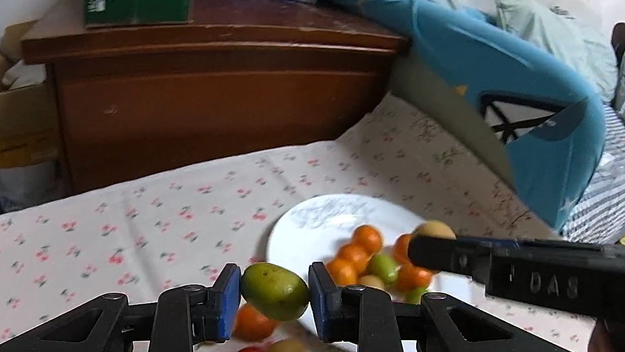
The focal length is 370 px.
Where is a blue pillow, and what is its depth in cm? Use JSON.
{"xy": [523, 99], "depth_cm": 33.4}
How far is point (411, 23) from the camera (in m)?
0.463
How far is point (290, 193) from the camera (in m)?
0.431
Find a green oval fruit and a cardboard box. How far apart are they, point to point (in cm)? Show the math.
Green oval fruit: pixel (276, 290), depth ≈ 13.8 cm
Cardboard box: pixel (14, 119), depth ≈ 44.7 cm
Gap across the image ≈ 42.2 cm
Depth gap = 44.7 − 13.8 = 30.9 cm
Total distance = √(gap across the image² + depth gap²) = √(42.2² + 30.9²) = 52.3 cm
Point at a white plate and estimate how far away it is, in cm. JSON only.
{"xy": [316, 223], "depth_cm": 38.3}
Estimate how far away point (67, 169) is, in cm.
41.4
